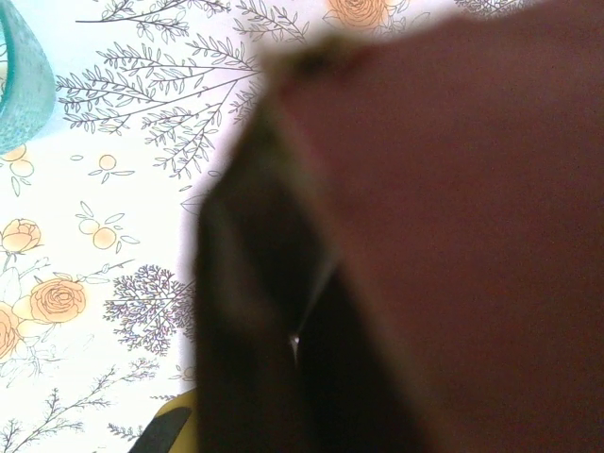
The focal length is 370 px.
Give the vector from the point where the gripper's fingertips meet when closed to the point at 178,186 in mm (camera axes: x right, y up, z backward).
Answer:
(-75, 58, -120)

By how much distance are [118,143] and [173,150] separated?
2.8cm

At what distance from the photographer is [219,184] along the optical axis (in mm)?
223

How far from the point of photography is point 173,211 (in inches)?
8.50

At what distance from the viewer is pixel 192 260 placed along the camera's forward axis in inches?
8.88

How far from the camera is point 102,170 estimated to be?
0.651ft

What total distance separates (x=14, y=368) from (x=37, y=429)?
0.137ft

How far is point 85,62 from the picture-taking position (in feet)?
0.609

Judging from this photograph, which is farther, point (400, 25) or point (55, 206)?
point (400, 25)

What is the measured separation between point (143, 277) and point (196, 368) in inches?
2.82

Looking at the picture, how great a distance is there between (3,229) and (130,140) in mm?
79

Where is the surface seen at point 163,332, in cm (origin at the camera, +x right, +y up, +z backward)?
(-8.8, -6.6, -22.8)

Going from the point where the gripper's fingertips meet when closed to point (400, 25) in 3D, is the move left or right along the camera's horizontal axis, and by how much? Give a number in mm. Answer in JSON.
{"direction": "right", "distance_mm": 62}

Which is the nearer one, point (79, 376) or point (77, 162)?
point (77, 162)

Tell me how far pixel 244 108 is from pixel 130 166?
0.240 ft

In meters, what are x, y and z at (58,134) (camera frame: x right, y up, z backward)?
(-0.128, 0.048, -0.188)

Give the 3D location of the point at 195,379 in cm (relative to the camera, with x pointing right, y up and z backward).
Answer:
(-7.2, -10.1, -24.1)

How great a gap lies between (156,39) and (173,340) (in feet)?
0.577

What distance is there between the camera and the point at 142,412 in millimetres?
234

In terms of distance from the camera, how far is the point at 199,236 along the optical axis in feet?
0.737

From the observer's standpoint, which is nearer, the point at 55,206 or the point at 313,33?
the point at 55,206

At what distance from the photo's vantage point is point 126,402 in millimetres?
229

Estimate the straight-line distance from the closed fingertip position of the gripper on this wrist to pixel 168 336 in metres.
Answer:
0.166

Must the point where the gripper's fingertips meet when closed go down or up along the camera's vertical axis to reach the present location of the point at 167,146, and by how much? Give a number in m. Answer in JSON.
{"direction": "up", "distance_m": 0.080}

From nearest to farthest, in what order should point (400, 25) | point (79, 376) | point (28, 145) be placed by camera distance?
point (28, 145), point (79, 376), point (400, 25)

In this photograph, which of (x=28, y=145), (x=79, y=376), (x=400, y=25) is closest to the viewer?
(x=28, y=145)

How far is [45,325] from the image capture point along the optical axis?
0.668 ft
